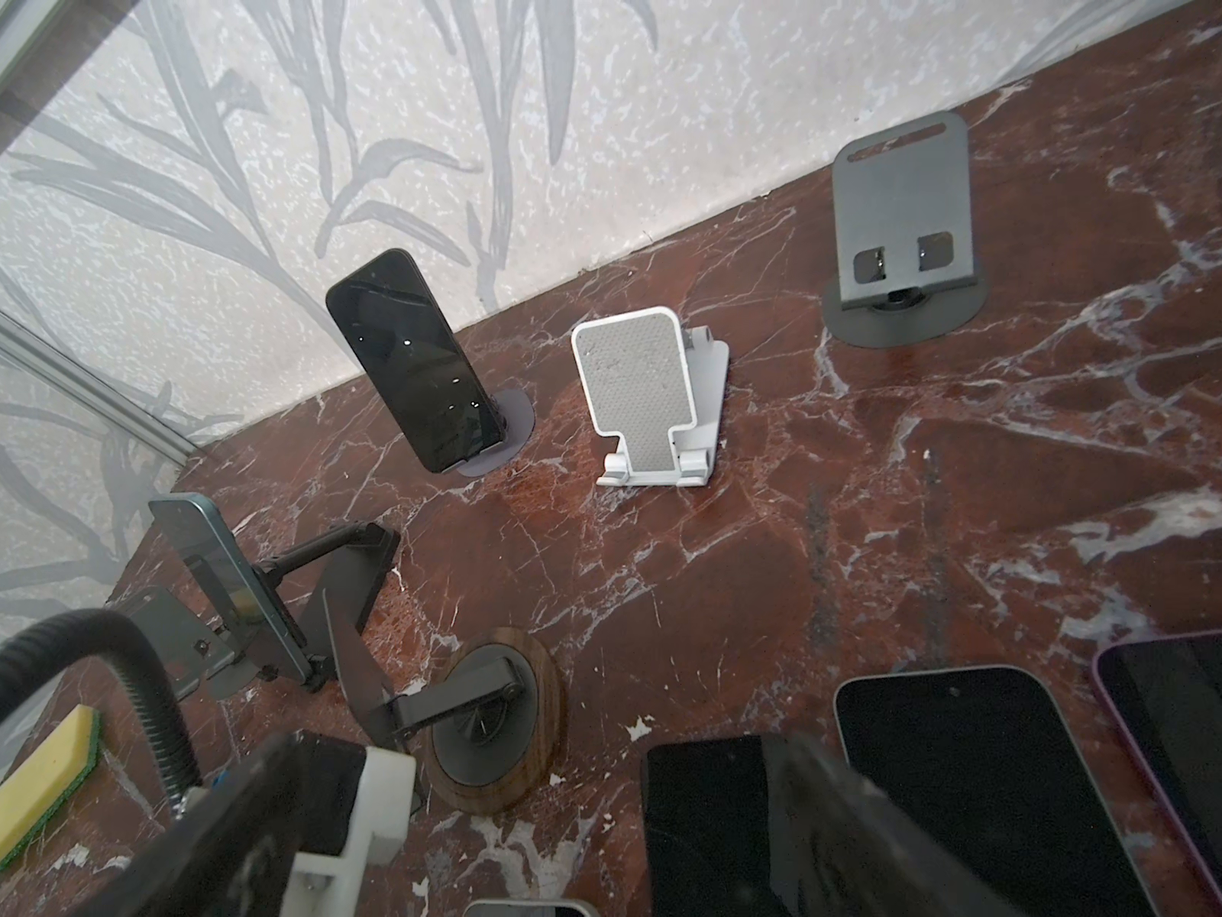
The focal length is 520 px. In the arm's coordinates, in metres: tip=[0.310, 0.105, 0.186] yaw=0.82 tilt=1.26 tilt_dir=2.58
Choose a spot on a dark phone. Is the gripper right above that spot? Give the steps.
Dark phone: pixel (388, 316)
Where the gripper would land: (744, 869)
Error right in the image ≈ -0.134 m
Error up in the image ≈ 0.287 m
Image right, in the arm's axes = (cos(yaw), sin(yaw)) = (cos(0.82), sin(0.82)) = (0.682, 0.731)
Image up, in the arm's axes = (-sin(yaw), cos(yaw)) = (-0.731, 0.682)
Move = error right × image right + error up × image up = -0.134 × (0.682, 0.731) + 0.287 × (-0.731, 0.682) = (-0.301, 0.098) m
New position = tip + move = (0.310, 0.105) + (-0.301, 0.098) = (0.009, 0.203) m
Length of the move = √((-0.301)² + 0.098²) = 0.317 m
Lined up (within 0.02 m)? 0.317 ≥ 0.02, so no
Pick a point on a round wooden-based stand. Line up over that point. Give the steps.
Round wooden-based stand: pixel (489, 750)
Where the gripper would land: (744, 869)
Error right in the image ≈ -0.120 m
Error up in the image ≈ 0.057 m
Image right, in the arm's axes = (cos(yaw), sin(yaw)) = (cos(0.82), sin(0.82)) = (0.682, 0.731)
Image up, in the arm's axes = (-sin(yaw), cos(yaw)) = (-0.731, 0.682)
Move = error right × image right + error up × image up = -0.120 × (0.682, 0.731) + 0.057 × (-0.731, 0.682) = (-0.124, -0.049) m
New position = tip + move = (0.310, 0.105) + (-0.124, -0.049) = (0.186, 0.056) m
Length of the move = √((-0.124)² + (-0.049)²) = 0.133 m
Already lined up (within 0.02 m)? 0.133 ≥ 0.02, so no
